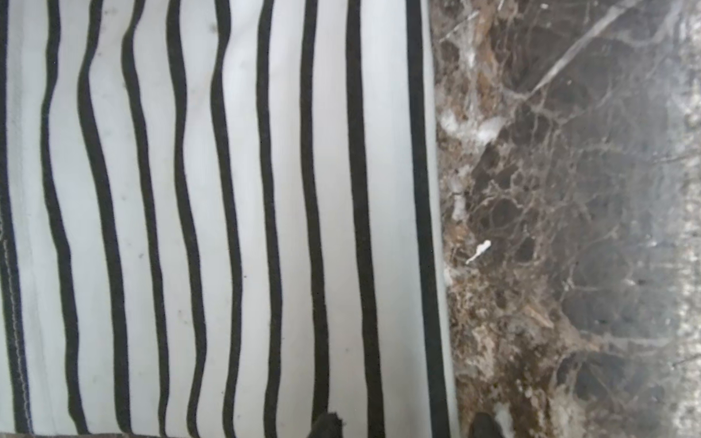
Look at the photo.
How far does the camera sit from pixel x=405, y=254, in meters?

0.124m

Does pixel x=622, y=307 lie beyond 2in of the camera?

yep

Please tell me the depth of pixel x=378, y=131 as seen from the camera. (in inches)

5.0in

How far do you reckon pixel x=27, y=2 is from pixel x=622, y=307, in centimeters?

26.1cm

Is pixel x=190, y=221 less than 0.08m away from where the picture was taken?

nope

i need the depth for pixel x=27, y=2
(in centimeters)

19.1cm

